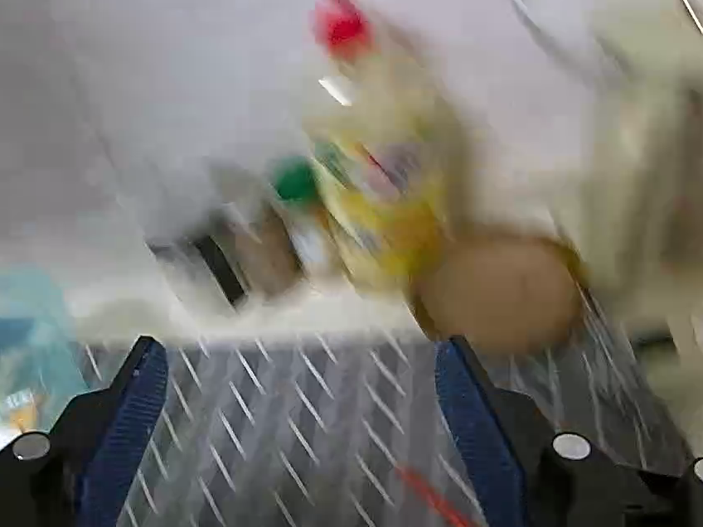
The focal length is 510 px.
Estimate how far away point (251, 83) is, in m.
0.435
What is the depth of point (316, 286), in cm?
47.2
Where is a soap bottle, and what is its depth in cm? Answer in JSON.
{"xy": [373, 117], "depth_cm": 34.0}
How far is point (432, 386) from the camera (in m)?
0.347
